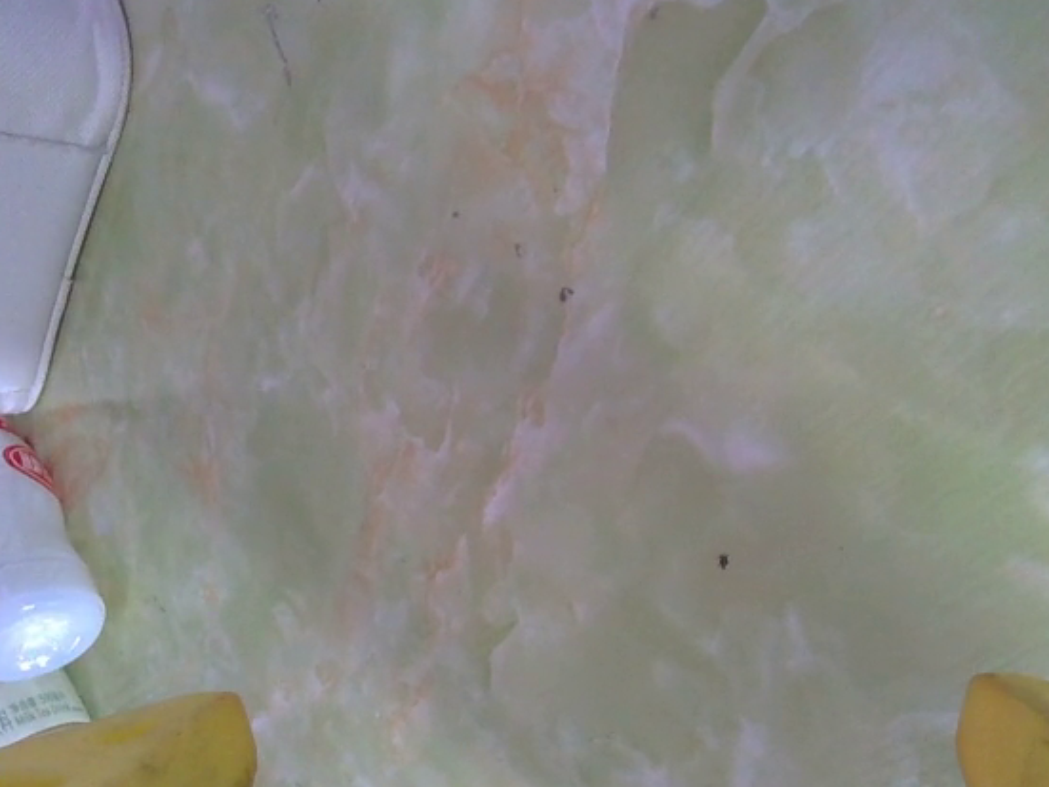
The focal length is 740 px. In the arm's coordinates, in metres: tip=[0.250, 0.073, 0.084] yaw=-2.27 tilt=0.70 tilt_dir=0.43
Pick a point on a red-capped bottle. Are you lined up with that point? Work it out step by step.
Red-capped bottle: pixel (23, 591)
Where the gripper would land, going straight down: (821, 560)
Gap right in the picture ~ -0.344 m
Gap up in the picture ~ -0.066 m
Picture right, in the arm's axes = (cos(yaw), sin(yaw)) = (cos(-2.27), sin(-2.27)) = (-0.644, -0.765)
Picture up, in the arm's axes = (-sin(yaw), cos(yaw)) = (0.765, -0.644)
Move = gap right * picture right + gap up * picture up = -0.344 * (-0.644, -0.765) + (-0.066) * (0.765, -0.644) = (0.171, 0.306) m
New position = tip + move = (0.250, 0.073) + (0.171, 0.306) = (0.421, 0.379) m
Distance to move = sqrt(0.171**2 + 0.306**2) = 0.351 m
Lined up (within 0.02 m)? 0.351 >= 0.02, so no
